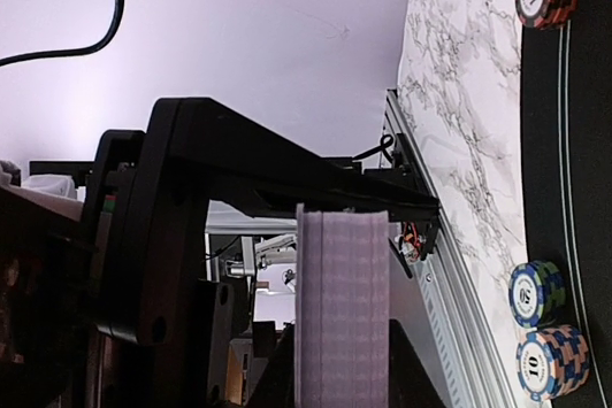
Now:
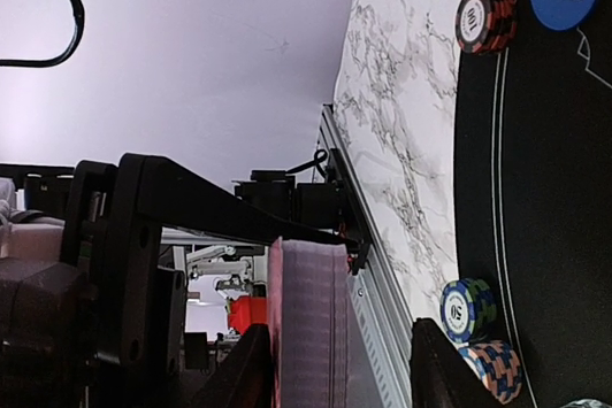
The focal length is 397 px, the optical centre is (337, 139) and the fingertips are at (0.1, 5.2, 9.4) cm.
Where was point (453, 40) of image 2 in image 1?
[514, 16]
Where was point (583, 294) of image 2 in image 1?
out of view
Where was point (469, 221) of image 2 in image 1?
[538, 201]
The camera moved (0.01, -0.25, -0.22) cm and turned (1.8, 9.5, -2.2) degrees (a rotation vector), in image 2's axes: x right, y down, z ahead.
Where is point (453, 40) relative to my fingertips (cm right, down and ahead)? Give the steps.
Match in image 1: (514, 16)
Lens distortion: too large to triangulate
Depth by eye ≈ 27.4 cm
Right of the camera ≈ 8.4 cm
Down from the camera ≈ -7.2 cm
From the fingertips = (right, down, depth) − fingertips = (8.4, -7.2, 27.4) − (0.1, 5.2, 9.4) = (8.3, -12.4, 18.0) cm
If I closed now, would that point be between the fingertips? no
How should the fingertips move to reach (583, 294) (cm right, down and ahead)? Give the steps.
Match in image 1: out of view, so can't triangulate
Depth by eye ≈ 14.4 cm
Right of the camera ≈ 11.0 cm
Down from the camera ≈ 6.9 cm
From the fingertips = (right, down, depth) − fingertips = (11.0, 6.9, 14.4) − (0.1, 5.2, 9.4) = (10.9, 1.7, 5.0) cm
If I closed now, would that point be between the fingertips? no
